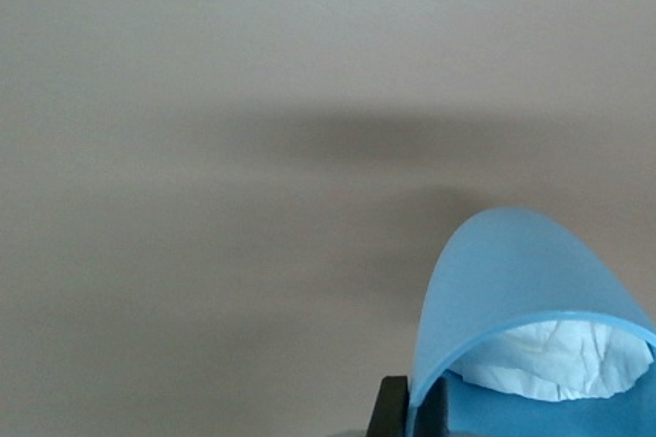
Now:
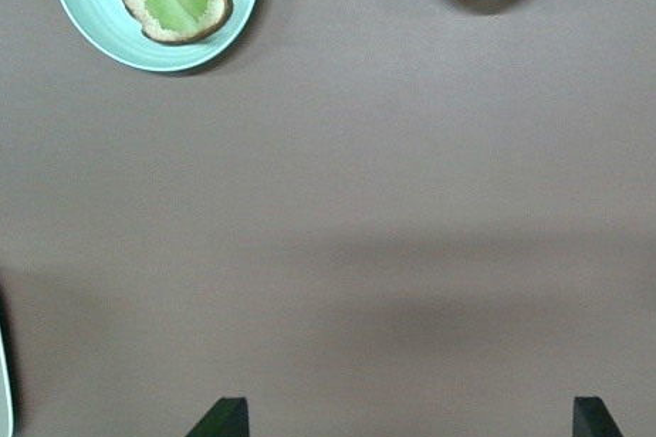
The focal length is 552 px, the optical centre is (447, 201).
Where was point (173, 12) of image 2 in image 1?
out of view
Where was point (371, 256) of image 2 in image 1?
[10, 287]
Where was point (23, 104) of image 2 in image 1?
out of view
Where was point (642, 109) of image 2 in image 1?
[472, 65]
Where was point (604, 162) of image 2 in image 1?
[406, 148]
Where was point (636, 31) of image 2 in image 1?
out of view
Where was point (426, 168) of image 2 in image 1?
[95, 144]
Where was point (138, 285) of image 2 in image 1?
out of view
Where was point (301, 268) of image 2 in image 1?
out of view
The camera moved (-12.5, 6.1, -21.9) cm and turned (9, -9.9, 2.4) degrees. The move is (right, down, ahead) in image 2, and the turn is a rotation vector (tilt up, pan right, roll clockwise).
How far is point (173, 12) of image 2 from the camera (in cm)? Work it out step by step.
Same point in image 1: out of view, so can't triangulate
Depth by eye: about 51.0 cm
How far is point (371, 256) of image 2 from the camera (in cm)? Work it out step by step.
Same point in image 1: (10, 287)
Lens distortion: small
Without the rotation = (10, 287) rotated by (-9, 9.9, -2.4) degrees = (140, 379)
Parallax in x = 140 - 371 = -231 px
Pixels from centre = 140 - 447 = -307 px
Depth = (focal length * move right - pixels from centre * move ahead) / parallax = (552 * (-12.5) - (-307) * (-21.9)) / (-231) = (-6900 - 6723.3) / (-231) = -13623.3 / (-231) = 59.0 cm
